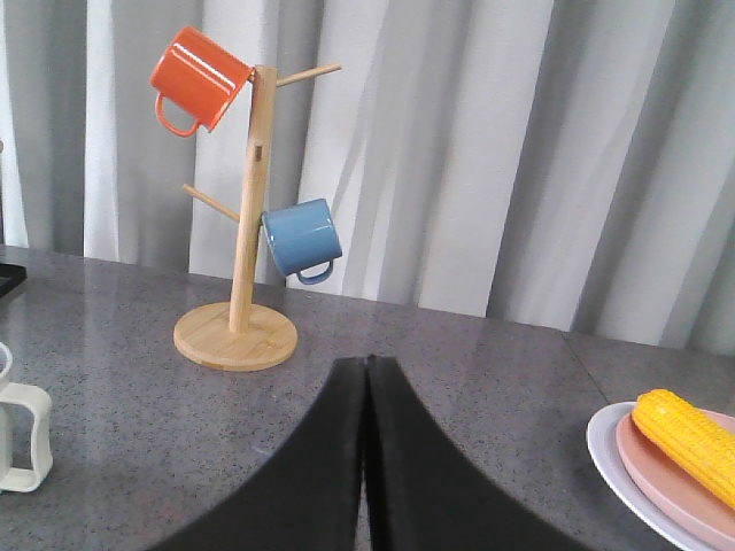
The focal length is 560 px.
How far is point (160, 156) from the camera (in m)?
0.725
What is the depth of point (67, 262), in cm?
71.9
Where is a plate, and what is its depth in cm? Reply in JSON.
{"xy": [603, 424], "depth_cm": 52.7}
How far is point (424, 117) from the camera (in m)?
0.692
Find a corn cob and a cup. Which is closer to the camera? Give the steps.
Corn cob: pixel (701, 447), depth ≈ 46.8 cm
Cup: pixel (300, 232), depth ≈ 55.4 cm
Depths: 46.8 < 55.4
Closer to the camera: corn cob
